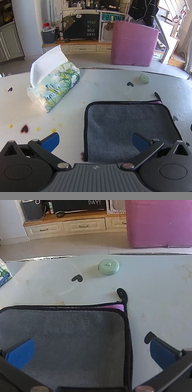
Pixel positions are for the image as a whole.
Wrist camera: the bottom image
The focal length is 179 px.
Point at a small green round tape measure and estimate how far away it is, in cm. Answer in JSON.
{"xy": [109, 267], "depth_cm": 42.7}
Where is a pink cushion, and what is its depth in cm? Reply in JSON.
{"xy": [162, 212], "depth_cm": 144.4}
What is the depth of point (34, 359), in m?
0.29
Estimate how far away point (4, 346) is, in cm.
30.8
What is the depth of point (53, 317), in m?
0.35
